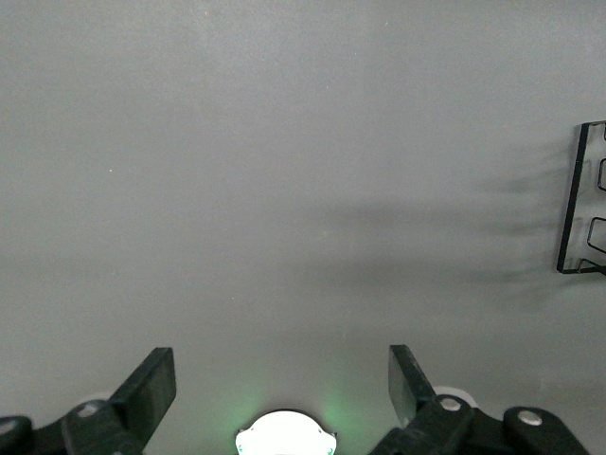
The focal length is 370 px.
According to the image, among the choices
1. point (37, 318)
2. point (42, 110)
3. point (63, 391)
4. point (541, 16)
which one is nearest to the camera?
point (541, 16)

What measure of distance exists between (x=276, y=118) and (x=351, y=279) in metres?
0.27

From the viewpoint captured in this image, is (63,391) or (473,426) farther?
(63,391)

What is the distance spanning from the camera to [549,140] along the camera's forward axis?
20.01 inches

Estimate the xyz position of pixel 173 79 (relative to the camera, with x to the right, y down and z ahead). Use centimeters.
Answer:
(-17.6, -20.3, 48.5)

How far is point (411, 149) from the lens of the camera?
51.4cm

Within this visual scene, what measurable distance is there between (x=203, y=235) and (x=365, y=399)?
0.41 metres

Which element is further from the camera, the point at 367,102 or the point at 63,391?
the point at 63,391

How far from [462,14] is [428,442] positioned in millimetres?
522

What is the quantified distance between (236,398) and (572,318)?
23.22 inches

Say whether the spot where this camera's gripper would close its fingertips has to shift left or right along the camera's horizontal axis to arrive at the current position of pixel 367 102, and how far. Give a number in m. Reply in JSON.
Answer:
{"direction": "right", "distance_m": 0.094}

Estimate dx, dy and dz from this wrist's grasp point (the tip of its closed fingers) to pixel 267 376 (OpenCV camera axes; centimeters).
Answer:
(-5.7, 19.2, 47.8)

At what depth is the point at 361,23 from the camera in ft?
1.52

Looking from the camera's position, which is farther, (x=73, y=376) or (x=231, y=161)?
(x=73, y=376)

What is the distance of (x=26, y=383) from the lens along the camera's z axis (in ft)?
2.13

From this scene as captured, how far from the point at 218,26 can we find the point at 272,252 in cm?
31.7

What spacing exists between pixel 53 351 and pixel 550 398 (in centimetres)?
88.0

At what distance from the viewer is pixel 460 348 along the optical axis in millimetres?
620

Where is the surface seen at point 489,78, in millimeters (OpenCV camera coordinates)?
(243, -203, 483)

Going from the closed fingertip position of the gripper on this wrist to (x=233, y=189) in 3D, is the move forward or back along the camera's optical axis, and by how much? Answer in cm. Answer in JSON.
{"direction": "forward", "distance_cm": 37.0}

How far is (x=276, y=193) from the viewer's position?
0.54 metres

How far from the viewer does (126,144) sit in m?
0.51

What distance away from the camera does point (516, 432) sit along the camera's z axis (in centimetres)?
9.2

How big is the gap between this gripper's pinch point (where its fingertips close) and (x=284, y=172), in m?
0.39

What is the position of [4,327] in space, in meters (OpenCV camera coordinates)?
(-0.507, 0.161, 0.612)

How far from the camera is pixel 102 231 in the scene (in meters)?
0.56

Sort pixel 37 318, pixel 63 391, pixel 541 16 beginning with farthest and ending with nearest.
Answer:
pixel 63 391 > pixel 37 318 > pixel 541 16
